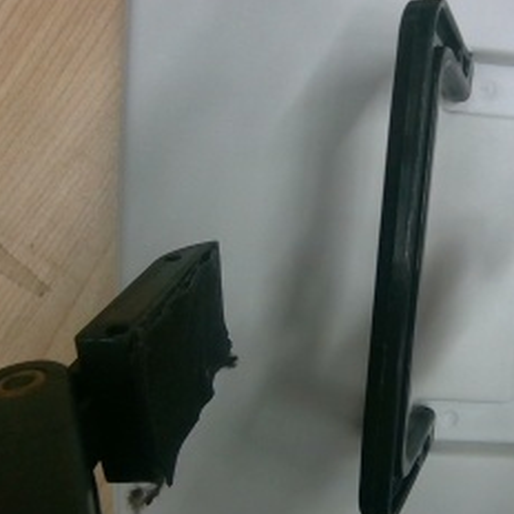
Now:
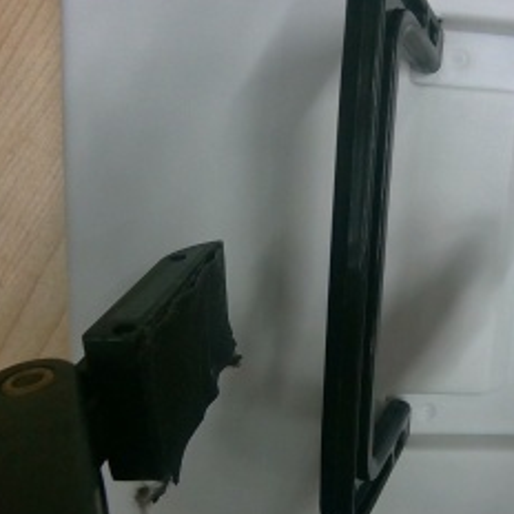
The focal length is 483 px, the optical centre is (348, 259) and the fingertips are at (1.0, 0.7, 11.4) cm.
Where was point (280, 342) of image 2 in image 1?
[307, 344]
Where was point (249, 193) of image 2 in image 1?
[291, 205]
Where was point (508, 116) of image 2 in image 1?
out of view
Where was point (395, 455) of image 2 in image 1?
[422, 458]
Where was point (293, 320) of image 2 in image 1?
[324, 326]
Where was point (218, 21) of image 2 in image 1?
[266, 50]
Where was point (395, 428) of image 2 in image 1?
[421, 433]
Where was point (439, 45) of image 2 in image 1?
[470, 76]
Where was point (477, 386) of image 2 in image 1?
[497, 395]
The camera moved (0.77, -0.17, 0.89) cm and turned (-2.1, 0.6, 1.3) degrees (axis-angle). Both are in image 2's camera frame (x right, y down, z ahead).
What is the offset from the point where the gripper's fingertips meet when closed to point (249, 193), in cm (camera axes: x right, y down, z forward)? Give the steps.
In image 1: (291, 205)
Lens distortion: small
Corrected for the turn = (291, 205) rotated by (2.1, -0.6, -1.3) degrees = (284, 188)
Shift in x = 284 − 249 = 35 px
Pixels from centre = 284 − 348 = -64 px
Depth = (focal length × move right − pixels from centre × move ahead) ÷ shift = (483 × 0.77 − (-64) × 0.89) ÷ 35 = (371.91 − (-56.96)) ÷ 35 = 428.87 ÷ 35 = 12.3 cm
Right of the camera = (x − centre x) × depth ÷ focal length = (249 − 348) × 12.3 ÷ 483 = -2.5 cm
Down from the camera = (y − centre y) × depth ÷ focal length = (193 − 259) × 12.3 ÷ 483 = -1.7 cm
Offset = (right, down, depth) − fingertips = (-2.5, -1.7, 12.3) − (1.0, 0.7, 11.4) = (-3.5, -2.4, 0.9) cm
If I closed now, would that point be between the fingertips? no
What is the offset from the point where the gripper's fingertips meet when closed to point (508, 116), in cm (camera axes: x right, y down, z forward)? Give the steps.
In image 1: out of view, so can't triangulate
Depth by eye ≈ 13.5 cm
Right of the camera = (x − centre x) × depth ÷ focal length = (508 − 348) × 13.5 ÷ 483 = 4.5 cm
Down from the camera = (y − centre y) × depth ÷ focal length = (116 − 259) × 13.5 ÷ 483 = -4.0 cm
Offset = (right, down, depth) − fingertips = (4.5, -4.0, 13.5) − (1.0, 0.7, 11.4) = (3.5, -4.7, 2.1) cm
If I closed now, would that point be between the fingertips? no
